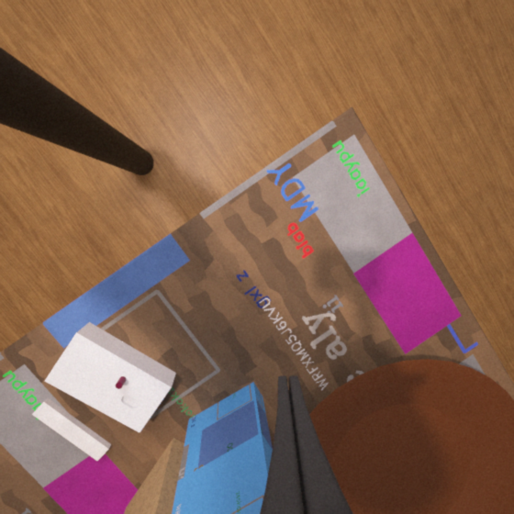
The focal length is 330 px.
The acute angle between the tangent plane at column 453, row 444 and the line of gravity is 90°.
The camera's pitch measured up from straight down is 10°.
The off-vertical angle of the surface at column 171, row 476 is 0°.
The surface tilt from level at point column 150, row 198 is 0°.
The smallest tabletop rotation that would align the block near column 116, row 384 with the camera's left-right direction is 35°.
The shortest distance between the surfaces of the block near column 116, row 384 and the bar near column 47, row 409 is 3 centimetres.
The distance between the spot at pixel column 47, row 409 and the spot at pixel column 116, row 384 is 9 centimetres.
